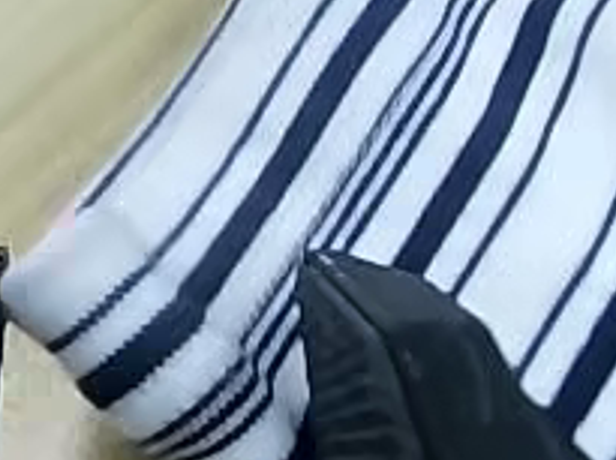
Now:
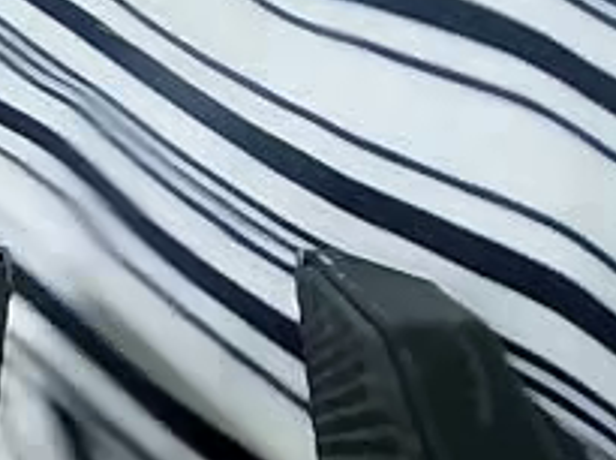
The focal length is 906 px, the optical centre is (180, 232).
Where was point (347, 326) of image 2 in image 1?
on the gripper
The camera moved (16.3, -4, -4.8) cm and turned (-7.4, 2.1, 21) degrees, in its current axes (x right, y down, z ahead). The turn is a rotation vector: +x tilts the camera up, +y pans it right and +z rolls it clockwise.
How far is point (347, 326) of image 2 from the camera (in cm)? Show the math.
In image 1: it moves with the camera, so can't triangulate
Depth ≈ 7.8 cm
